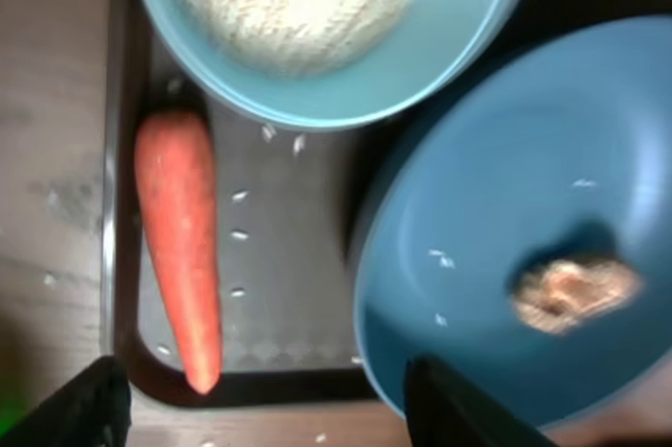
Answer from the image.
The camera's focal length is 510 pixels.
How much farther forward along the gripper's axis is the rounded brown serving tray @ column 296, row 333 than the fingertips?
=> 5 in.
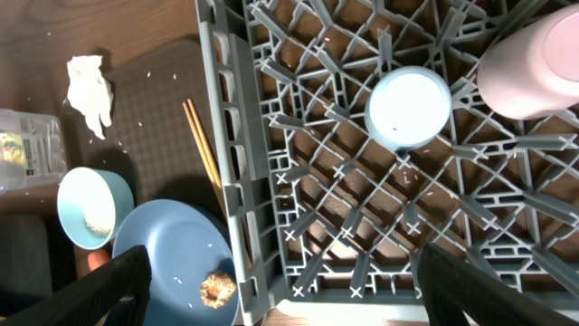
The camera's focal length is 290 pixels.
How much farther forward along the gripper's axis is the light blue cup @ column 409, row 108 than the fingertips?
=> 5 in.
